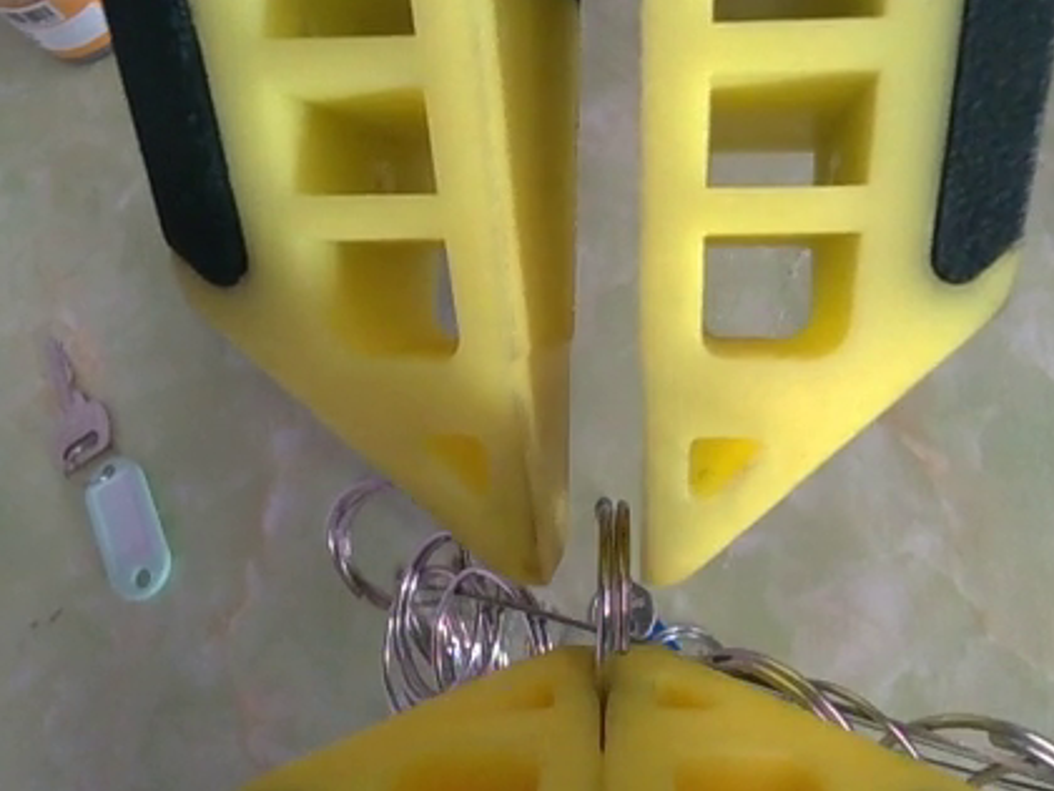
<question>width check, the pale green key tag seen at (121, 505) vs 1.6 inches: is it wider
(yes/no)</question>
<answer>no</answer>
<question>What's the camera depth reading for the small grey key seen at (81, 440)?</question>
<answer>13.3 inches or so.</answer>
